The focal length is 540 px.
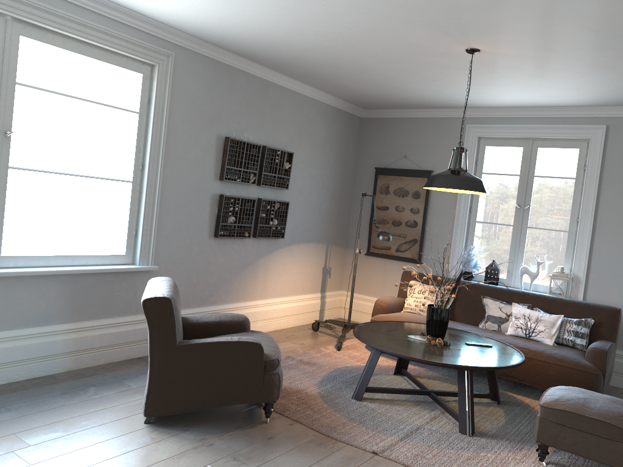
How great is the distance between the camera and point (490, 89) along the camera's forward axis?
5.23 meters

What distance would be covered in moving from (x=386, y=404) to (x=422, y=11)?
9.09 ft

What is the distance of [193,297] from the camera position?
502 cm

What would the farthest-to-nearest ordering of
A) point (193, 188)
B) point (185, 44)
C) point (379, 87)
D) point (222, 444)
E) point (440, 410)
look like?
point (379, 87), point (193, 188), point (185, 44), point (440, 410), point (222, 444)

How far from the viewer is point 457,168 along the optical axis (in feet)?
13.4

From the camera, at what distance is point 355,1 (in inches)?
134

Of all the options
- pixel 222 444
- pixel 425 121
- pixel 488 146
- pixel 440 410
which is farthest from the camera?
pixel 425 121

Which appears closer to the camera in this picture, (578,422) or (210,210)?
(578,422)

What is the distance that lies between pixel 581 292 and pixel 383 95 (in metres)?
2.93

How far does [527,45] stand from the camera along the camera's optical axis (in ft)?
12.6

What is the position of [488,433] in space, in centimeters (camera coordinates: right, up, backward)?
(121, -140, -369)

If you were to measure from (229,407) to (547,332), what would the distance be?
2.91 meters

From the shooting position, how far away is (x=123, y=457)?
284 cm

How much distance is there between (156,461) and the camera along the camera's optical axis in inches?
112

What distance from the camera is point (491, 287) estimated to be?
216 inches

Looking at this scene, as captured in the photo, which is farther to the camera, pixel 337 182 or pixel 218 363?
pixel 337 182

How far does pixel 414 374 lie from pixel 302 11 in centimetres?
321

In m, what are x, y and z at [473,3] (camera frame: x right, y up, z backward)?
(0.97, 1.36, -3.23)

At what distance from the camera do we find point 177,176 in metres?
4.71

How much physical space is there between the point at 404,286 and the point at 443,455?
9.18 ft

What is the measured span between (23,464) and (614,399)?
3372mm

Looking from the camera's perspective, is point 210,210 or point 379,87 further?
point 379,87

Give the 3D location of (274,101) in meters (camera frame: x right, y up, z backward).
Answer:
(-0.38, 1.34, -5.63)
